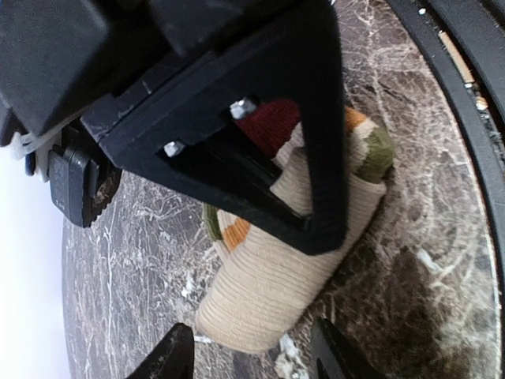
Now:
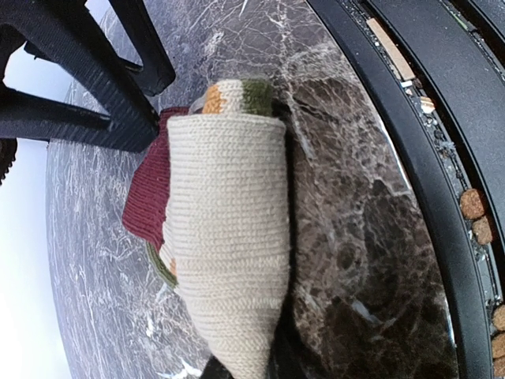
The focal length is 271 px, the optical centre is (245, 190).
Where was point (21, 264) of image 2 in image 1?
[34, 224]
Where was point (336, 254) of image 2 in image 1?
[407, 209]
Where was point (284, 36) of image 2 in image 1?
[371, 33]
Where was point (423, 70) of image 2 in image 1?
[481, 76]
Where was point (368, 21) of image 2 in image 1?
[440, 34]
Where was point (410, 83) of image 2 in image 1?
[470, 85]
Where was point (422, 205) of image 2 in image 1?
[478, 173]
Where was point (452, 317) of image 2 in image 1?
[498, 266]
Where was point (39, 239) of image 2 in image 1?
hidden
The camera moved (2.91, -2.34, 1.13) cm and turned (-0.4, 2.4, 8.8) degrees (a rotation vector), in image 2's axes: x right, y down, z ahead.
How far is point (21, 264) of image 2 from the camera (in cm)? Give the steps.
In image 1: (34, 224)
Lens distortion: too large to triangulate
Depth ≈ 48.4 cm
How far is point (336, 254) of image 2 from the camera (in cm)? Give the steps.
In image 1: (407, 209)
Lens distortion: too large to triangulate
Depth ≈ 8.2 cm
